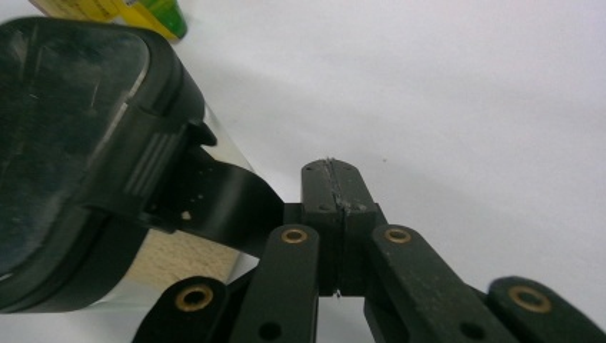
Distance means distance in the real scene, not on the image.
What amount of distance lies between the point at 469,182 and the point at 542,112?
0.167 feet

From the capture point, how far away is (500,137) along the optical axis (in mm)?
143

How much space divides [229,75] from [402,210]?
13.1 centimetres

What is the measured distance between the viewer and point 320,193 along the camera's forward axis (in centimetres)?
8.5

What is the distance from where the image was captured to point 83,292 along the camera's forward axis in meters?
0.078

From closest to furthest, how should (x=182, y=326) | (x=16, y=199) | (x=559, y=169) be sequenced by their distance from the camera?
(x=182, y=326) < (x=16, y=199) < (x=559, y=169)

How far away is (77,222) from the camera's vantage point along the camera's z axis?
0.236ft

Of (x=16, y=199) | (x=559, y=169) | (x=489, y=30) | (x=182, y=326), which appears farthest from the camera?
(x=489, y=30)

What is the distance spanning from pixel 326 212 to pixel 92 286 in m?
0.062

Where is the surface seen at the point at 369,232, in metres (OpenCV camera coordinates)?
(0.017, 0.015, 0.077)

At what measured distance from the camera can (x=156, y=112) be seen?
7.5cm

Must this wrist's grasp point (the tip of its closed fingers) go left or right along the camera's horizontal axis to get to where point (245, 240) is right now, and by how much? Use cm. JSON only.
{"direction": "left", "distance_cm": 2.4}

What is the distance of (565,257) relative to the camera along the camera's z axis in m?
0.118

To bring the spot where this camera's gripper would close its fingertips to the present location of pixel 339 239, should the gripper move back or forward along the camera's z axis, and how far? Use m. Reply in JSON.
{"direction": "back", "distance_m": 0.034}

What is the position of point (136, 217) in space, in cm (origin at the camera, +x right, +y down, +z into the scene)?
(-3.5, 1.0, 6.6)

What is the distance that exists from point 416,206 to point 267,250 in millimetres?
92

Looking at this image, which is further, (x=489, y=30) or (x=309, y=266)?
(x=489, y=30)

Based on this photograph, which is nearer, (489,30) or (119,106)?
(119,106)

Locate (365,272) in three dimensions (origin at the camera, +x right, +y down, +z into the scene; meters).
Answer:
(0.016, 0.025, 0.078)

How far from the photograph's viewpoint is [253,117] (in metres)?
0.174

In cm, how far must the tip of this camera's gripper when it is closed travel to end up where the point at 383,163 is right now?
4.8

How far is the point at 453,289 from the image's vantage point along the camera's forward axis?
0.180 ft

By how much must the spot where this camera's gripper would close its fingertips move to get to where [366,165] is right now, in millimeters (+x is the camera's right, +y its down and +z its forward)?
(22, -9, 37)

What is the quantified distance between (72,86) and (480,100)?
16.4cm

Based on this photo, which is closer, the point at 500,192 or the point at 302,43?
the point at 500,192

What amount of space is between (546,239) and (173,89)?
14.3 centimetres

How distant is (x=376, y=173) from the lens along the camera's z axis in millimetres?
147
